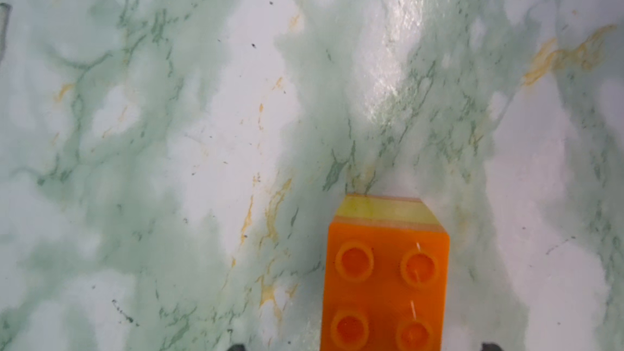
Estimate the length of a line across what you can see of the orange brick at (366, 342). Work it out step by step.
True size ≈ 2.9 cm
Opposite edges: (321, 339), (440, 347)
Apparent size = √((440 - 321)² + (347 - 339)²) = 119 px
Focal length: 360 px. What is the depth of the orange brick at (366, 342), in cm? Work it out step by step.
Depth = focal length · true size / apparent size = 360 · 2.9 / 119 = 8.8 cm
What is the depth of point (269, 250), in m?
0.15
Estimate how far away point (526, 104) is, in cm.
14.5
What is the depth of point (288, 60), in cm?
14.7
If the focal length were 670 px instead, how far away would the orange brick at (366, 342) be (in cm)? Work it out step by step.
Depth = focal length · true size / apparent size = 670 · 2.9 / 119 = 16.3 cm
